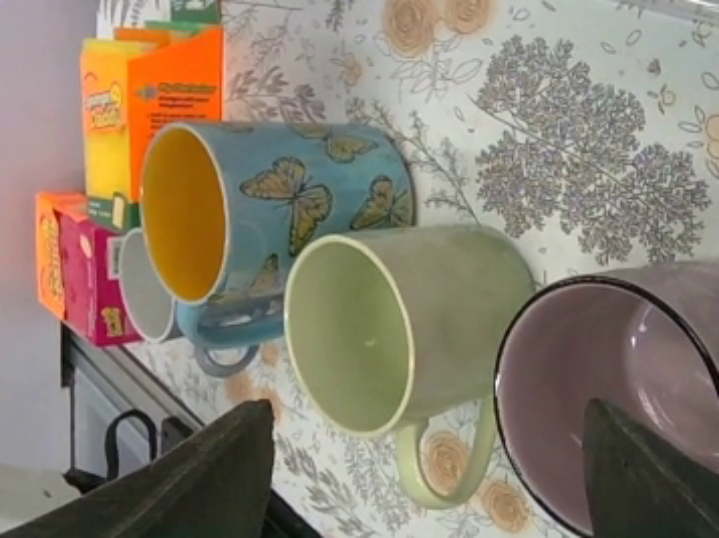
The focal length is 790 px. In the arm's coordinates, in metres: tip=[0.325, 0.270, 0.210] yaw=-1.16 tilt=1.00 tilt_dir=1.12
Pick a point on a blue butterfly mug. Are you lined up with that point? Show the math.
Blue butterfly mug: at (238, 194)
Going straight down, the gripper lands at: (714, 329)
Gap right in the image ≈ -0.203 m
Gap up in the image ≈ 0.035 m
Image right, in the arm's axes = (cos(yaw), sin(yaw)) = (cos(-1.16), sin(-1.16)) = (0.399, -0.917)
Image up, in the arm's axes = (-sin(yaw), cos(yaw)) = (0.917, 0.399)
Move = gap right × image right + gap up × image up = -0.203 × (0.399, -0.917) + 0.035 × (0.917, 0.399) = (-0.049, 0.200) m
Goal = tip + move = (0.325, 0.270) + (-0.049, 0.200) = (0.276, 0.470) m
Distance to move = √((-0.049)² + 0.200²) = 0.206 m
Lined up (within 0.02 m)? 0.206 ≥ 0.02, so no
